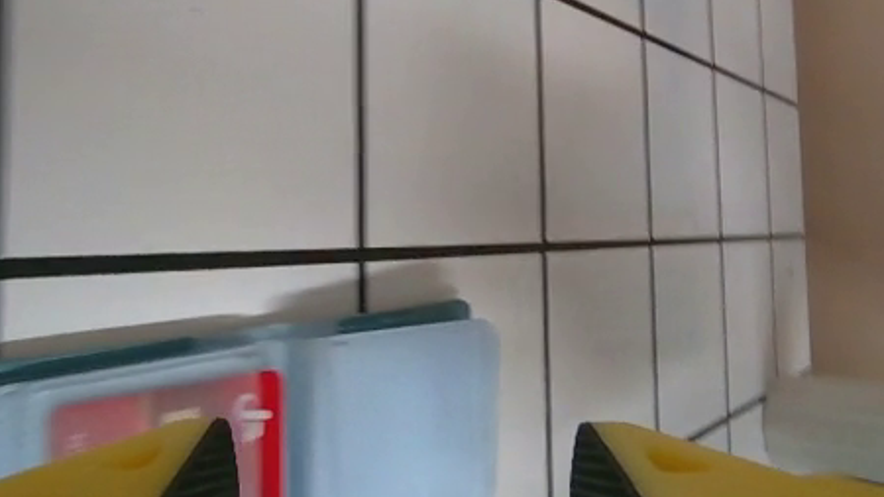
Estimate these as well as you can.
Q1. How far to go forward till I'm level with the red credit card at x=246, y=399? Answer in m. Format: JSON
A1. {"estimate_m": 0.060}

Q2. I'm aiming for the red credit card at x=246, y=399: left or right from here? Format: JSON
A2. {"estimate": "left"}

